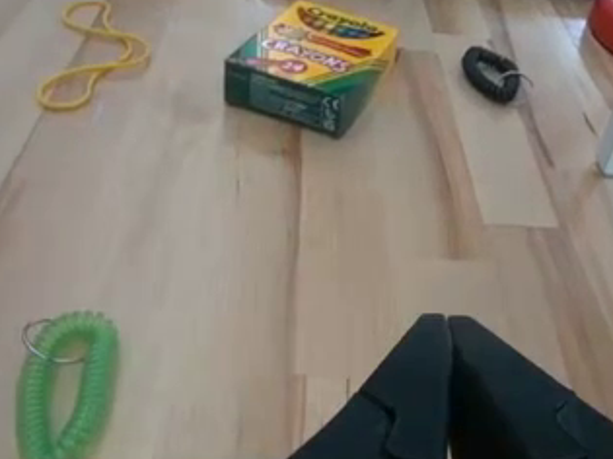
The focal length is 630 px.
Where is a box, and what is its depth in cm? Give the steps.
Location: (304, 72)
Edges: (243, 44), (375, 85)
Size in pixels = √((375 - 243)² + (85 - 44)²) = 138 px
True size ≈ 8.0 cm
Depth = focal length · true size / size in pixels = 630 · 8.0 / 138 = 36.5 cm
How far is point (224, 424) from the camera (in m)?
0.23
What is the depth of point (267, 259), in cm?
28.5
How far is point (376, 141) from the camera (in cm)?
36.2
